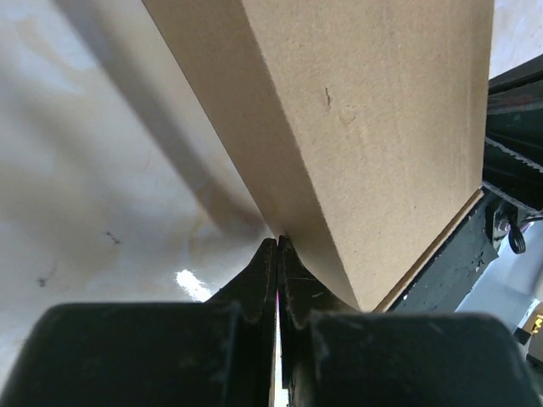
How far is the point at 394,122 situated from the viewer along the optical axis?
10.7cm

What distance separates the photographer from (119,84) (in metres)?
0.096

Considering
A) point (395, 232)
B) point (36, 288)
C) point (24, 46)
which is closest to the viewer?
point (24, 46)

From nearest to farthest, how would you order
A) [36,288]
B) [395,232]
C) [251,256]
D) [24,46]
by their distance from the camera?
1. [24,46]
2. [36,288]
3. [395,232]
4. [251,256]

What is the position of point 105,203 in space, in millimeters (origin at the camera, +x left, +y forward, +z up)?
(55, 106, 0)

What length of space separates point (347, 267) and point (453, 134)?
70 millimetres

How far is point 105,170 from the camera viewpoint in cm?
10.2

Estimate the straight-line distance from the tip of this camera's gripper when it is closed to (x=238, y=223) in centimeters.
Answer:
2.1

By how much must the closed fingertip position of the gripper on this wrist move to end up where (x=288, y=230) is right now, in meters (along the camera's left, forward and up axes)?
(-0.004, -0.013, 0.008)

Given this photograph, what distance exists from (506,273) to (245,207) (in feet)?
1.599

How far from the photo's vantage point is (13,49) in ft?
0.262

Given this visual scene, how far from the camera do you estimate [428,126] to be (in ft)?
0.393

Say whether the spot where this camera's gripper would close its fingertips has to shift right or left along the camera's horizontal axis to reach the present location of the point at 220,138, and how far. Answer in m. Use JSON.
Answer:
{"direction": "left", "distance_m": 0.021}

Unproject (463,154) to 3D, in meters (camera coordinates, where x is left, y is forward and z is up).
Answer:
(-0.083, 0.146, 0.022)

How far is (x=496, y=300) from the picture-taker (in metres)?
0.498

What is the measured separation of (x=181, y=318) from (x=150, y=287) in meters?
0.103

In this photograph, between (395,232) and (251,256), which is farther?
(251,256)

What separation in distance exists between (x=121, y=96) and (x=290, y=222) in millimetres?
72

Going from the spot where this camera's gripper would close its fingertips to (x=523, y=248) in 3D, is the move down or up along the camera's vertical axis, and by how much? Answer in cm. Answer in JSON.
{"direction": "down", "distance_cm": 2.7}

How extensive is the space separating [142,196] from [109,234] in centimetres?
1.7

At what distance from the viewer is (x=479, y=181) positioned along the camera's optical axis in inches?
6.45

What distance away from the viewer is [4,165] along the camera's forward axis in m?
0.087

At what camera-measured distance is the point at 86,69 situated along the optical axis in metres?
0.090

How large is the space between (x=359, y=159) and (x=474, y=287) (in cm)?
37.4

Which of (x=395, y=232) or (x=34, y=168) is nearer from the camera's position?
(x=34, y=168)

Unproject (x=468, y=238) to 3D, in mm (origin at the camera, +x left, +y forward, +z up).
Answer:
(-189, 323, -34)

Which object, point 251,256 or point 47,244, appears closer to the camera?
point 47,244
